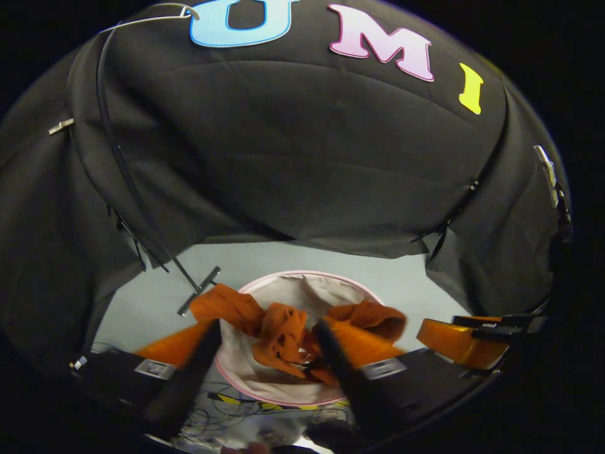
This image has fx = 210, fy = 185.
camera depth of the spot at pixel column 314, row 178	65.4 centimetres
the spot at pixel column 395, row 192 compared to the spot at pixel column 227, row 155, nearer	the spot at pixel column 227, row 155
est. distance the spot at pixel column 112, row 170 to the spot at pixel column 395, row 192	108.6 centimetres
